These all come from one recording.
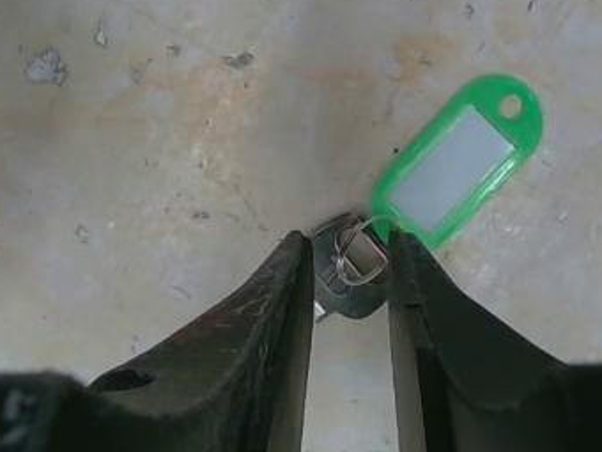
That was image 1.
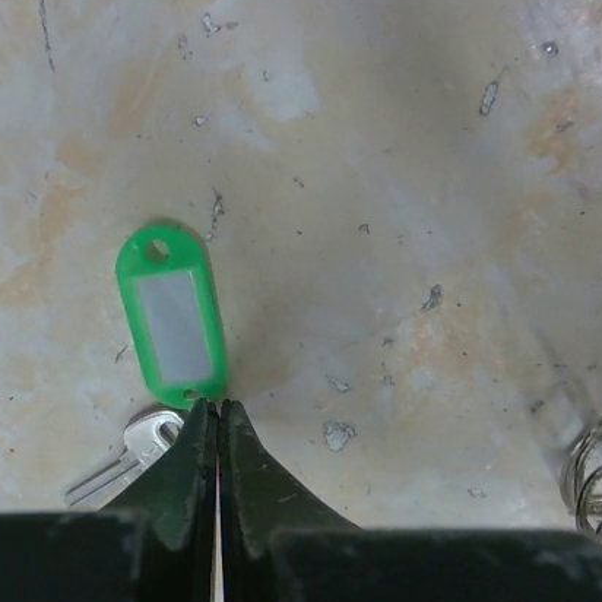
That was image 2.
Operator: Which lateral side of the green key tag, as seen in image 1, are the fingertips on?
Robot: left
